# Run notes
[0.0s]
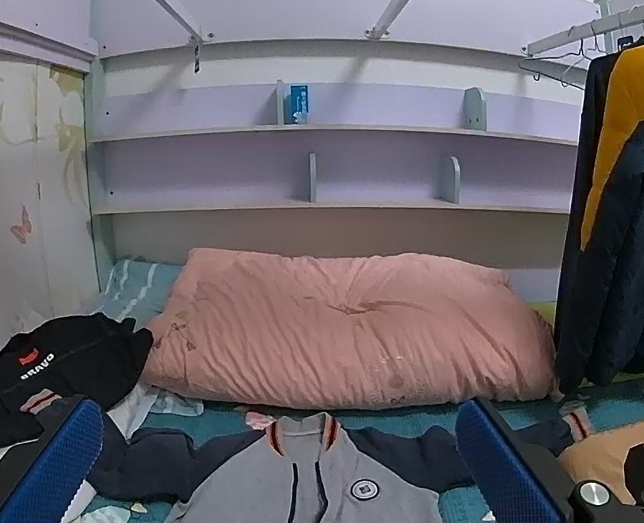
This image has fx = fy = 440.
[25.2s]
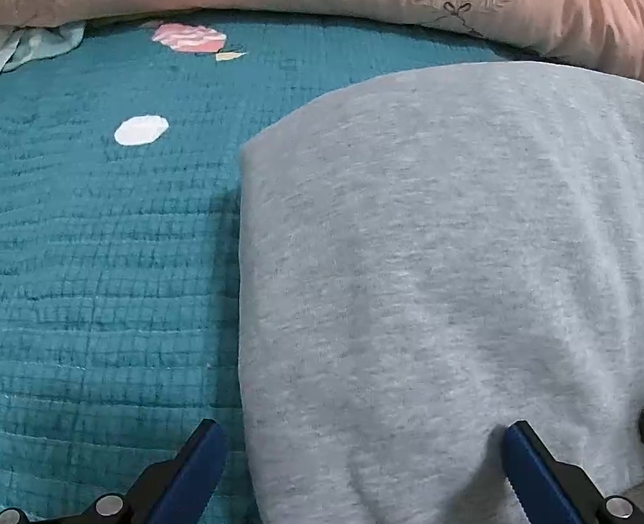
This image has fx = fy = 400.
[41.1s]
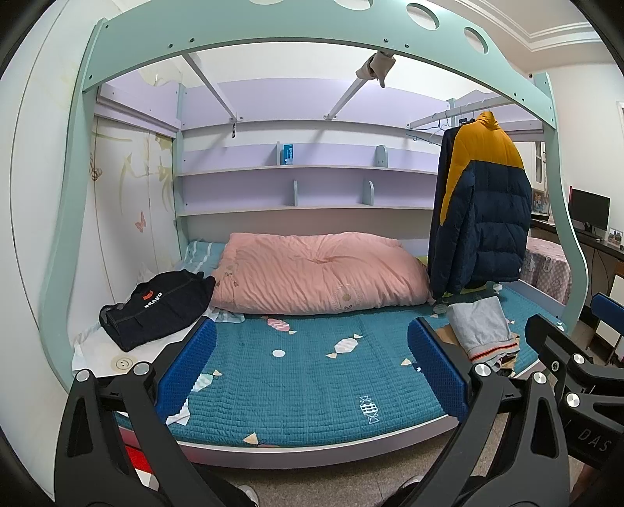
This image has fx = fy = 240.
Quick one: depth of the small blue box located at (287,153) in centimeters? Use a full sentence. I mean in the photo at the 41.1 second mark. The camera sees the small blue box located at (287,153) at a depth of 128.6cm.
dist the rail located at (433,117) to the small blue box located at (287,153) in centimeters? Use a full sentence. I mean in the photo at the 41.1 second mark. From the rail located at (433,117) to the small blue box located at (287,153) it is 88.5cm.
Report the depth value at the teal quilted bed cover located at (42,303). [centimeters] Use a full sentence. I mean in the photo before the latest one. The camera sees the teal quilted bed cover located at (42,303) at a depth of 16.7cm.
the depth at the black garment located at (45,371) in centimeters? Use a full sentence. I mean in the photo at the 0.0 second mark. The image puts the black garment located at (45,371) at a depth of 77.9cm.
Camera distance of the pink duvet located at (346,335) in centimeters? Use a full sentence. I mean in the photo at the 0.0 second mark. Along the camera's viewing axis, the pink duvet located at (346,335) is 93.1cm out.
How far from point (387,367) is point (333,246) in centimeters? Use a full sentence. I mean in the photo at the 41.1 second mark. Going straight from point (333,246) to point (387,367) covers 61.8cm.
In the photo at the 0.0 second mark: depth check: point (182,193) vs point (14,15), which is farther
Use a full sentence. Between point (182,193) and point (14,15), the object deeper in the scene is point (182,193).
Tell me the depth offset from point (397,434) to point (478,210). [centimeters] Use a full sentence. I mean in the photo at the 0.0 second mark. The additional distance from the camera to point (478,210), beyond point (397,434), is 55.1cm.
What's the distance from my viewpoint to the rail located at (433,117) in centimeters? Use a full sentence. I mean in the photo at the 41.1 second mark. Looking through the camera, the rail located at (433,117) is about 107.5cm away.
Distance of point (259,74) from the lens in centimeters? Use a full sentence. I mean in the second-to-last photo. The z-distance from the camera to point (259,74) is 31.4cm.
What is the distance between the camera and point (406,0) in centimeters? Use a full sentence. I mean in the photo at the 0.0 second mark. The distance between the camera and point (406,0) comes out to 92.5cm.
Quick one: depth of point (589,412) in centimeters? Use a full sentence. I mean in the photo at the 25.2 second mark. The camera is separated from point (589,412) by 10.7cm.
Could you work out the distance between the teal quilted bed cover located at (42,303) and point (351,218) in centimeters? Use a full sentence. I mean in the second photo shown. distance from the teal quilted bed cover located at (42,303) to point (351,218) is roughly 16.5cm
